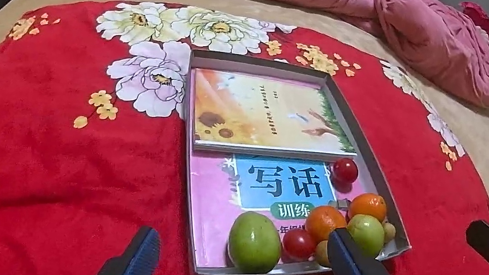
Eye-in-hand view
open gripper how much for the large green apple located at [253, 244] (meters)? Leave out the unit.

0.042

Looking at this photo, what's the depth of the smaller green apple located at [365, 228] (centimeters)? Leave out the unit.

23.7

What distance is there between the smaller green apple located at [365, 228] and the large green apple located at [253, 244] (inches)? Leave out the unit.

4.4

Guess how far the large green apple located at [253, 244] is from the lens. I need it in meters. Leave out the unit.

0.205

